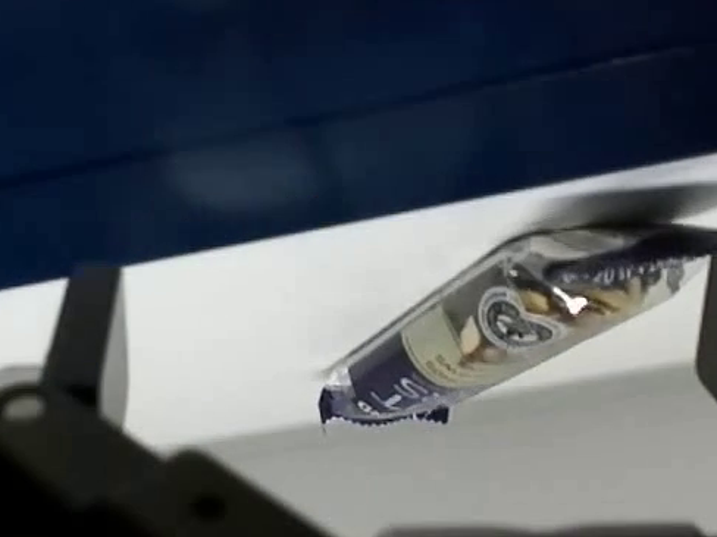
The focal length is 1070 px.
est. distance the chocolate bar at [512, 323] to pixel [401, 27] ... 69 millimetres
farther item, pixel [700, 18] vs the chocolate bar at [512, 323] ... the chocolate bar at [512, 323]
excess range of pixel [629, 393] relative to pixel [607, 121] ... 305 millimetres
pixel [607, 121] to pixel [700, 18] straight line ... 26 millimetres
